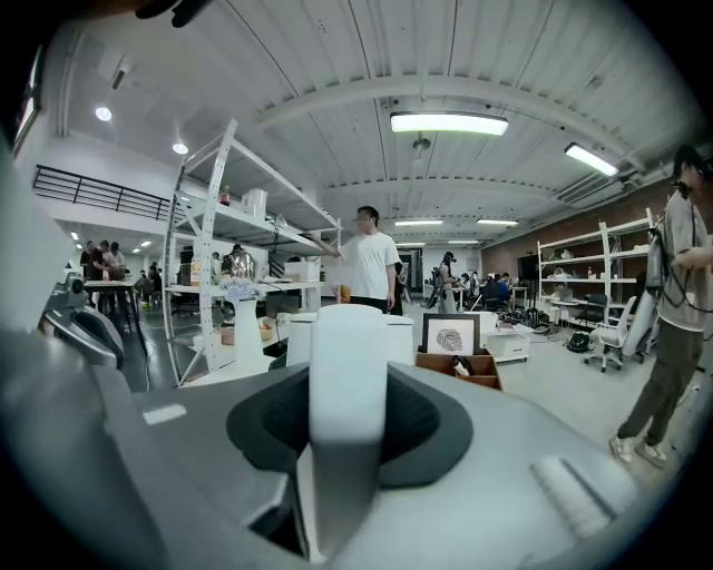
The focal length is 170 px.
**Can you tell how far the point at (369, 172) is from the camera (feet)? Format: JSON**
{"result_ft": 8.7}

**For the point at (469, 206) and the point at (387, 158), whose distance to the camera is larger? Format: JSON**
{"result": "point at (469, 206)"}

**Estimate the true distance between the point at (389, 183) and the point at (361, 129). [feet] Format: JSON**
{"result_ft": 4.4}

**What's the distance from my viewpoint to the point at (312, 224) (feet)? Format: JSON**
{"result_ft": 7.8}

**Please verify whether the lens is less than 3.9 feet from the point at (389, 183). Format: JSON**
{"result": false}

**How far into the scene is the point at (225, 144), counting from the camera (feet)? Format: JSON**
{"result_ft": 2.1}

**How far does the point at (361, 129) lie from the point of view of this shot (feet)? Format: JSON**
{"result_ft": 5.5}

